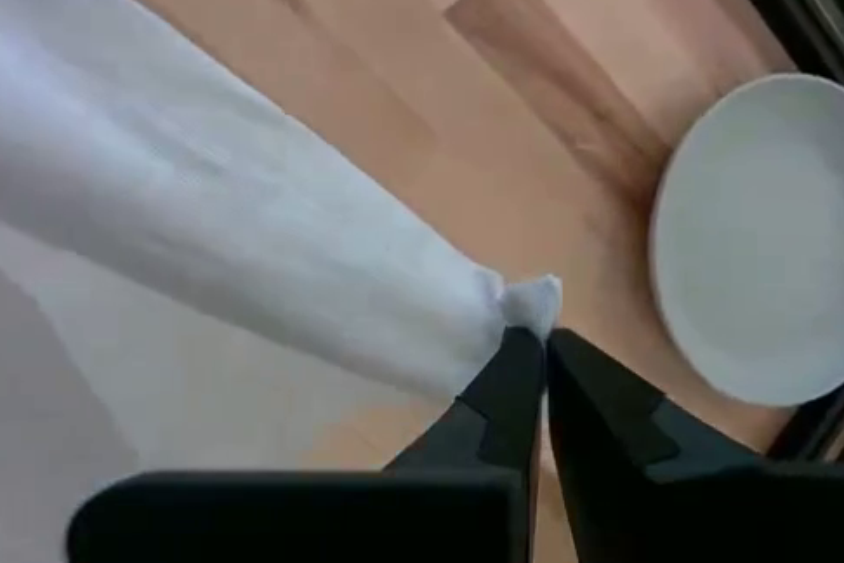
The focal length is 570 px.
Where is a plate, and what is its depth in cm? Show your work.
Pixel: (782, 230)
Endpoints: (783, 75), (783, 405)
Size in pixels = 405 - 75 = 330 px
Actual size ≈ 19.7 cm
Depth = focal length · actual size / size in pixels = 570 · 19.7 / 330 = 34.0 cm
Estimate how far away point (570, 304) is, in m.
0.318
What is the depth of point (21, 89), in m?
0.218
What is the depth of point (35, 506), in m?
0.243
